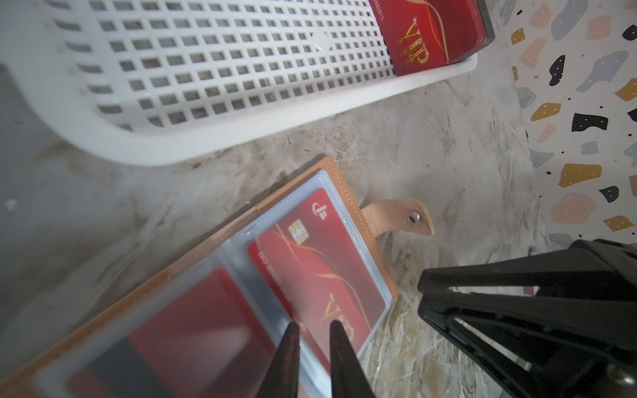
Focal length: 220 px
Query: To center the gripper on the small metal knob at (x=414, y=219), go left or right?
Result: right
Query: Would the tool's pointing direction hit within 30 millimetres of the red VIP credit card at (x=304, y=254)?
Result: yes
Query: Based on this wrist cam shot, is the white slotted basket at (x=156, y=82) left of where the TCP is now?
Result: yes
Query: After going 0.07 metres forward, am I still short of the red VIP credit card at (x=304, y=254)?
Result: no
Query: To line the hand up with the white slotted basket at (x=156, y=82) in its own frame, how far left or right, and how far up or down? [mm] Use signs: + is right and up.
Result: [-66, 89]
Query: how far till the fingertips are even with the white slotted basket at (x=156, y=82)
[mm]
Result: 43
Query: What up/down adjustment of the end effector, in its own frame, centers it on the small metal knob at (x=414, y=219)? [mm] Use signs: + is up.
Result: 25
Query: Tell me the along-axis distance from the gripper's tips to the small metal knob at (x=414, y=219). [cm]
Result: 4.7
